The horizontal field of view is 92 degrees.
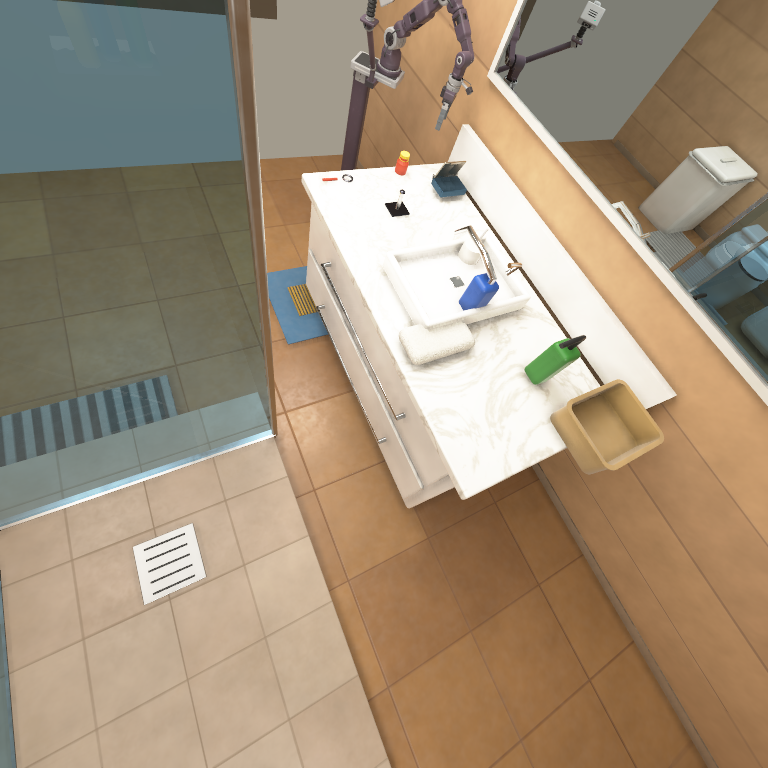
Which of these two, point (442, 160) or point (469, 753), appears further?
point (442, 160)

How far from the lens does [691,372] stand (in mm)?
1326

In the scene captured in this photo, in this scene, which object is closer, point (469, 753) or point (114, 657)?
point (114, 657)

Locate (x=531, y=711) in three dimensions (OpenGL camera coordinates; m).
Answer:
(0.669, -1.486, -1.669)

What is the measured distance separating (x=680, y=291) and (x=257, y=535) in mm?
1946

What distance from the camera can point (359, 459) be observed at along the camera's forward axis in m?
1.99

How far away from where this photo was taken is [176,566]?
5.137 ft

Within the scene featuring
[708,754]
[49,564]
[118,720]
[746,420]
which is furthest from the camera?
[708,754]

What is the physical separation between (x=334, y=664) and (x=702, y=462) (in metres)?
1.67

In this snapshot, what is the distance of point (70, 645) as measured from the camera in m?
1.39

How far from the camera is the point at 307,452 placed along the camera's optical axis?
194.3cm

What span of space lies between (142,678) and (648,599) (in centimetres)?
222.1

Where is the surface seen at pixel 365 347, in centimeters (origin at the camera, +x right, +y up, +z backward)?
(-8.6, 17.0, -171.7)

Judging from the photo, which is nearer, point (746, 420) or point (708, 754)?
point (746, 420)

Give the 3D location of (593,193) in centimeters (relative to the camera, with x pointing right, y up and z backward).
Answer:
(81.4, 74.0, -142.9)

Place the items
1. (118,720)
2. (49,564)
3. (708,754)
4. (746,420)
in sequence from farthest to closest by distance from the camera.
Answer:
(708,754)
(49,564)
(118,720)
(746,420)

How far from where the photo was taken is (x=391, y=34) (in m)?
1.75

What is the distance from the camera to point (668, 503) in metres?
1.54

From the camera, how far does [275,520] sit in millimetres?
1739

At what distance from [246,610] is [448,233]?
193.5cm

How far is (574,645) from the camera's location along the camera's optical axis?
1.83m

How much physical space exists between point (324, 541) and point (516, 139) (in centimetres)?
208.2

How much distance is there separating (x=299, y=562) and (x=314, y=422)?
27.33 inches
